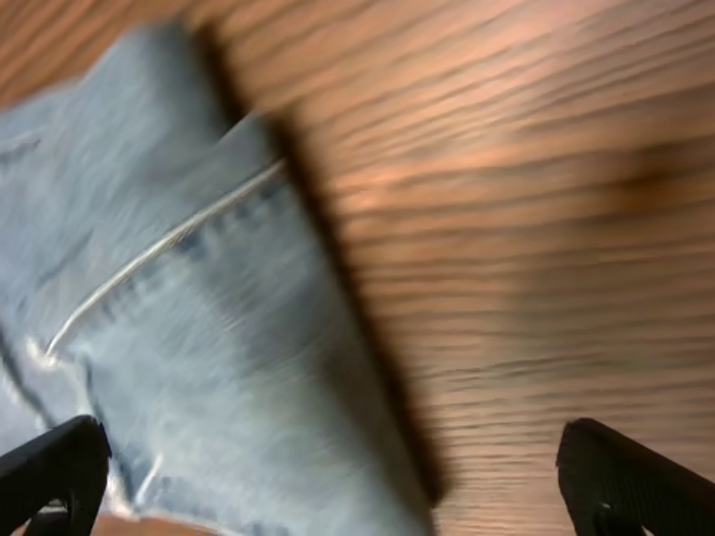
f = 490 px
> How far away is the grey cloth at pixel x=96, y=322 from the hand's fingertips? Spell it out.
fifteen centimetres
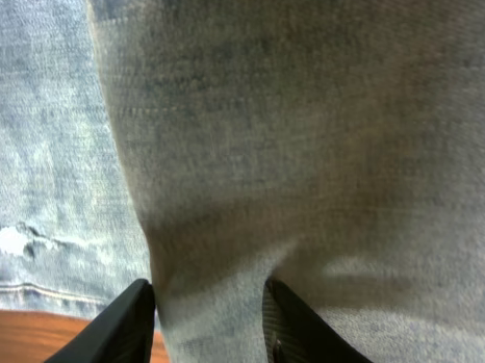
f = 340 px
> How far away is the denim at pixel x=312, y=156 from the hand's fingertips? Spell it out.
six centimetres
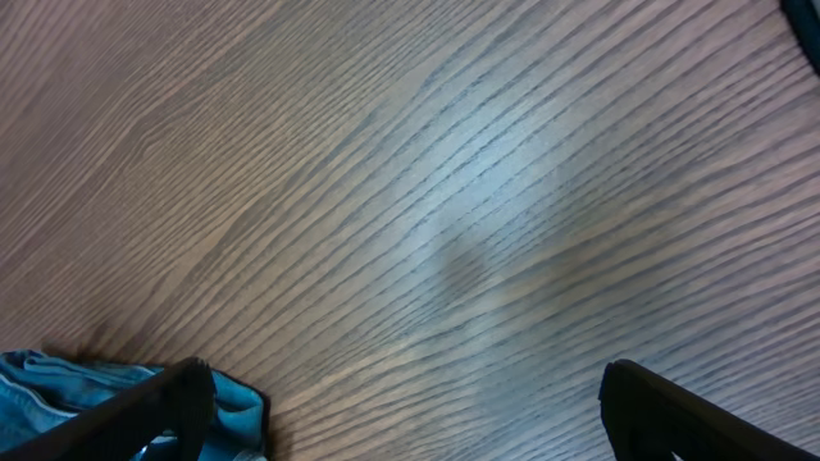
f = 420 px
> How far away is the denim at pixel x=53, y=388 from the hand's fingertips? Spell it out.
thirty-two centimetres
